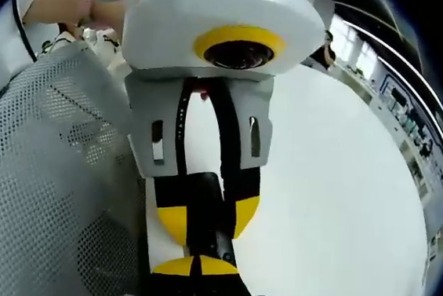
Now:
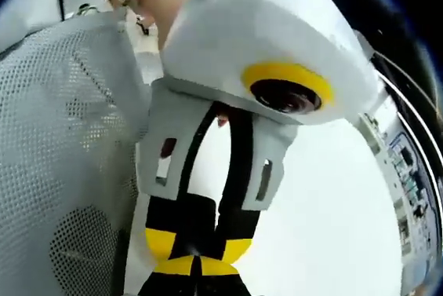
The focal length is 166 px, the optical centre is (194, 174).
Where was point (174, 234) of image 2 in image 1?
[184, 207]
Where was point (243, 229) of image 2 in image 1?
[248, 188]
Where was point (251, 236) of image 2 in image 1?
[257, 193]
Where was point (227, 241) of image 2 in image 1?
[237, 202]
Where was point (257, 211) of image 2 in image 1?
[256, 167]
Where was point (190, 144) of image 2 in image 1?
[176, 122]
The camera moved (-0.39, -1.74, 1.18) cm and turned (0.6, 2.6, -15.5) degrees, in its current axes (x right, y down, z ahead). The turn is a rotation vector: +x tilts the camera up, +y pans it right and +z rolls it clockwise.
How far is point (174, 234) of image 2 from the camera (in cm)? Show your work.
Match in image 1: (184, 207)
Lens distortion: small
Corrected for the turn = (184, 207) rotated by (-0.6, -2.6, 15.5) degrees = (168, 204)
Parallax in y = 204 - 234 = -30 px
Pixels from centre = 204 - 174 = 30 px
Depth = (focal length * move down - pixels from centre * move ahead) / parallax = (166 * (-1.74) - 30 * 1.18) / (-30) = (-288.84 - 35.4) / (-30) = -324.24 / (-30) = 10.8 cm
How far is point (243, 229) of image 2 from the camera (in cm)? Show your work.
Match in image 1: (248, 188)
Lens distortion: small
Corrected for the turn = (248, 188) rotated by (-0.6, -2.6, 15.5) degrees = (234, 202)
Parallax in y = 202 - 229 = -27 px
Pixels from centre = 202 - 174 = 28 px
Depth = (focal length * move down - pixels from centre * move ahead) / parallax = (166 * (-1.74) - 28 * 1.18) / (-27) = (-288.84 - 33.04) / (-27) = -321.88 / (-27) = 11.9 cm
